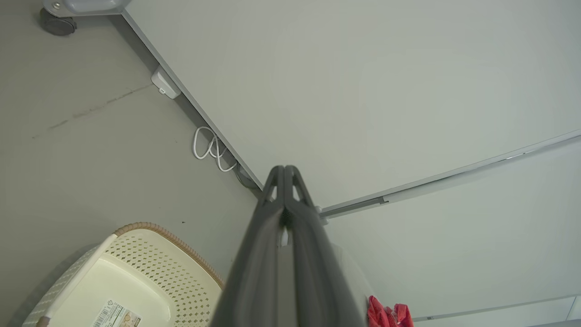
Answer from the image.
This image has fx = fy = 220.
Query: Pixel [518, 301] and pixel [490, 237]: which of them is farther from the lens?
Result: pixel [518, 301]
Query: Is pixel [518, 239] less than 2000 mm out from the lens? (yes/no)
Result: yes
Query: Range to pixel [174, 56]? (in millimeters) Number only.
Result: 653
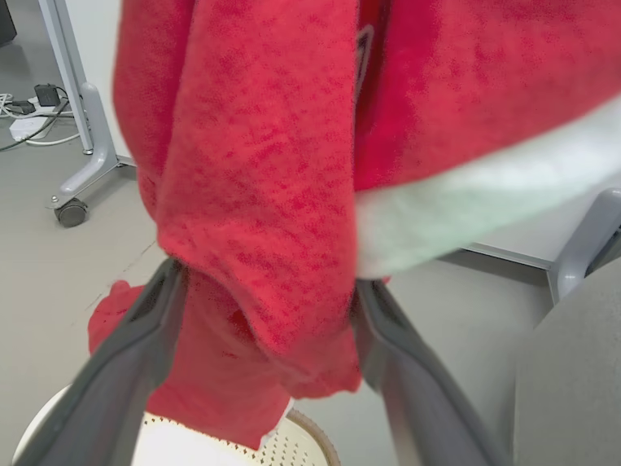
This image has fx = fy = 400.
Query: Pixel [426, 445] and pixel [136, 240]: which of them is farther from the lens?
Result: pixel [136, 240]
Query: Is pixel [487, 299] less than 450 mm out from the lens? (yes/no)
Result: no
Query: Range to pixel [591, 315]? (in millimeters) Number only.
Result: 394
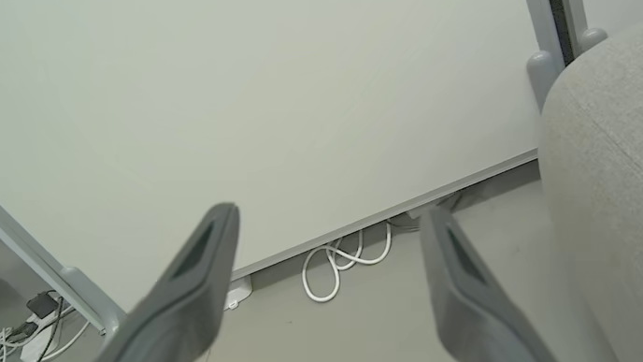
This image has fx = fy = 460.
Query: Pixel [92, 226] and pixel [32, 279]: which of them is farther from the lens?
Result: pixel [32, 279]
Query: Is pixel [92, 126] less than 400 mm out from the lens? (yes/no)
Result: no
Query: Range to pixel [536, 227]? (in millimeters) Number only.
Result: 739
